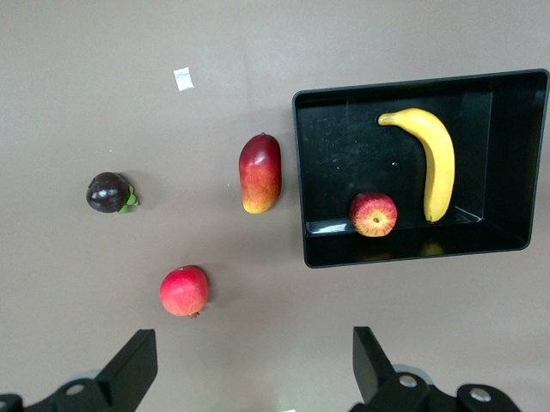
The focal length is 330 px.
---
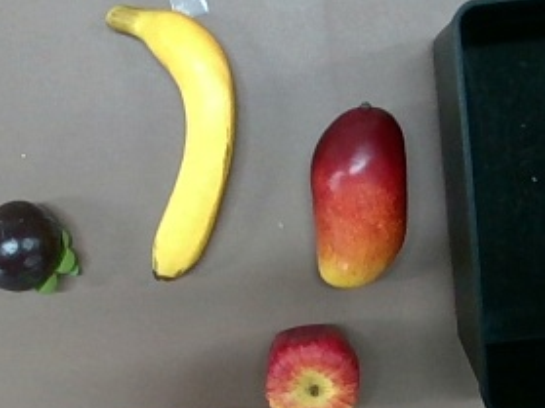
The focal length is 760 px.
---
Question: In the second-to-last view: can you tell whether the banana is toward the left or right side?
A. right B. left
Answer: A.

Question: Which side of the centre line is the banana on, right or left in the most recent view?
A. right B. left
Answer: B.

